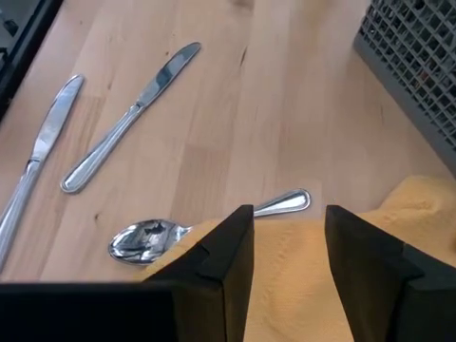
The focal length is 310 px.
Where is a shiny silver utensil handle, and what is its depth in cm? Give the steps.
Position in the image: (77, 179)
Edges: (65, 191), (143, 108)
Size in pixels = √((143 − 65)² + (191 − 108)²) = 114 px
True size ≈ 10.8 cm
Distance from the camera = focal length × true size / size in pixels = 310 × 10.8 / 114 = 29.4 cm
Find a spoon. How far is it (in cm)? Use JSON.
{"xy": [142, 241], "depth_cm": 25.3}
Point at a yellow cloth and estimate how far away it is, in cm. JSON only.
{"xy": [427, 212], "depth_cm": 26.6}
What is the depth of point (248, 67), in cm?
35.4
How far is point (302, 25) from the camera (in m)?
0.389
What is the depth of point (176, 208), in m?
0.283
